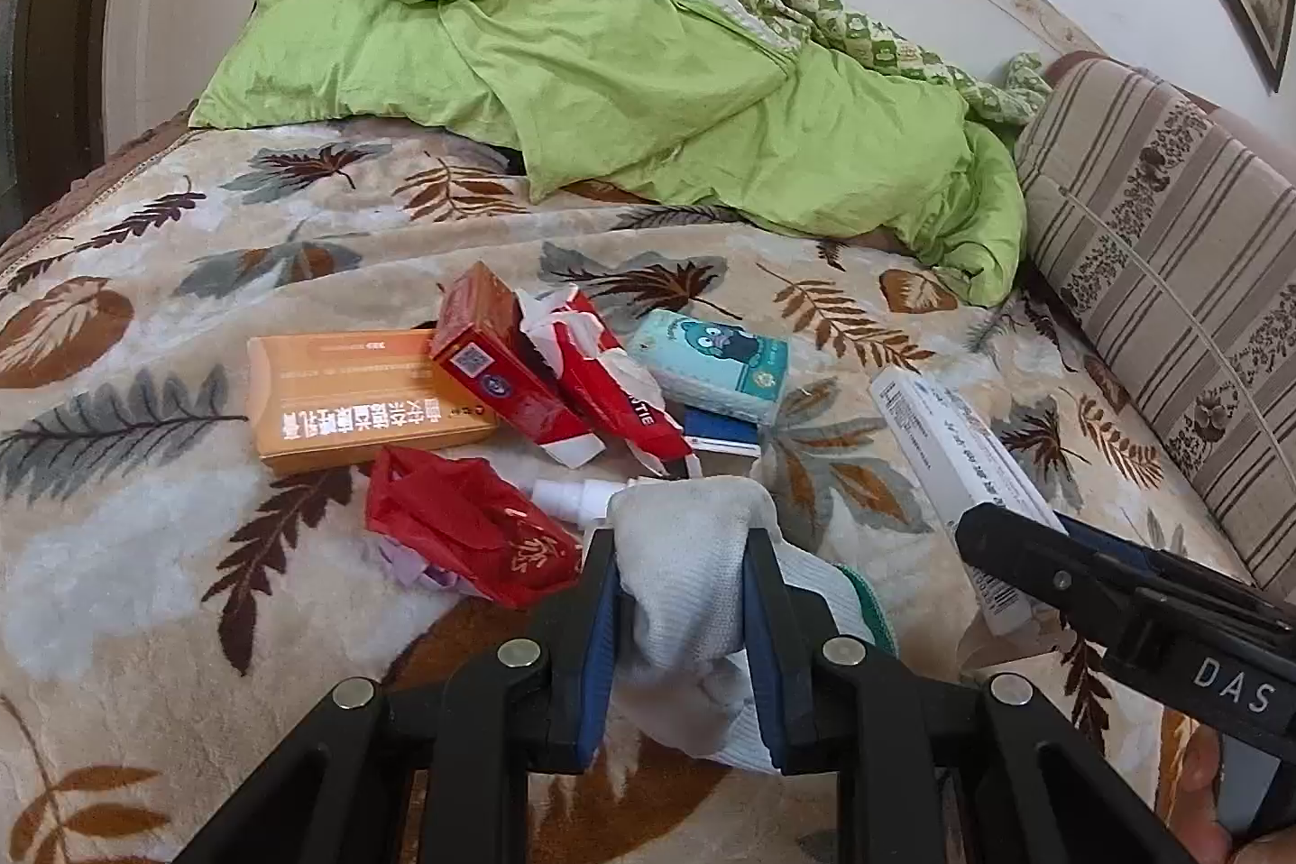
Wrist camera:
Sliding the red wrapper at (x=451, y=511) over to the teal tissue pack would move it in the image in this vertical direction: up.
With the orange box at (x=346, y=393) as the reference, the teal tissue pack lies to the right in the picture.
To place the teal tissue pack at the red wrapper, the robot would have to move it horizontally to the left in the image.
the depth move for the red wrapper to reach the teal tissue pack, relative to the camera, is farther
